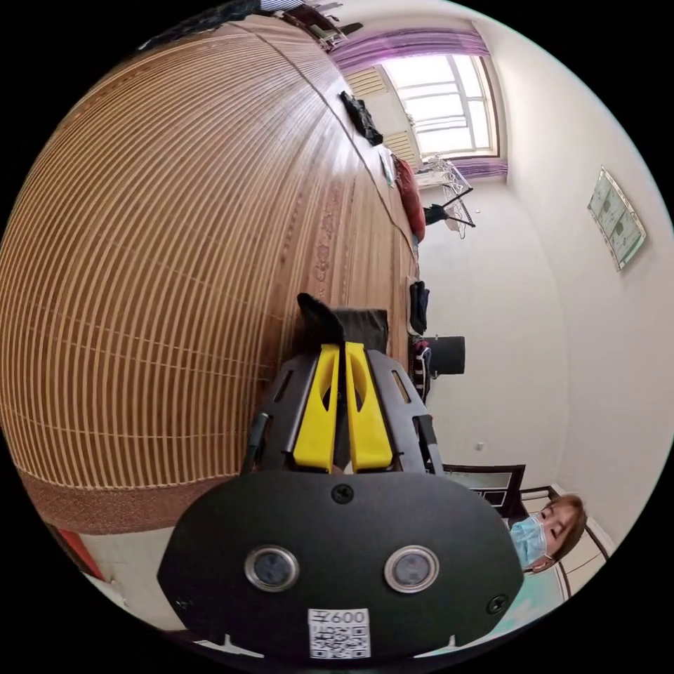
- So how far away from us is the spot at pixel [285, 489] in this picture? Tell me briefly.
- Approximately 5 centimetres.
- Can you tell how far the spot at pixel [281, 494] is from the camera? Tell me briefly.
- The camera is 5 centimetres from the spot at pixel [281, 494].
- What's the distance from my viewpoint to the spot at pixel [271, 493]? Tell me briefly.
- Depth: 5 centimetres.
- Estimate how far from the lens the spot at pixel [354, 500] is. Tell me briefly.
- 4 centimetres, roughly.
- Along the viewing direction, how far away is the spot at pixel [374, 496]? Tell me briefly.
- Somewhere near 5 centimetres.
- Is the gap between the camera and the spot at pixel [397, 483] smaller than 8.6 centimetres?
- yes
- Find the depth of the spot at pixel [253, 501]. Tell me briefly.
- Maybe 4 centimetres.
